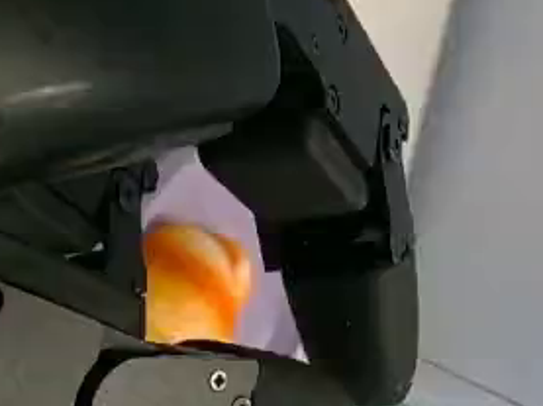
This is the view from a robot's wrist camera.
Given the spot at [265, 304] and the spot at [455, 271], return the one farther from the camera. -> the spot at [455, 271]
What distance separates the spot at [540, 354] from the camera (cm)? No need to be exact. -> 55 centimeters
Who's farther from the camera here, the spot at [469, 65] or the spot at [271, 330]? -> the spot at [469, 65]
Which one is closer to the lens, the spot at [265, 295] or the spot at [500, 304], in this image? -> the spot at [265, 295]
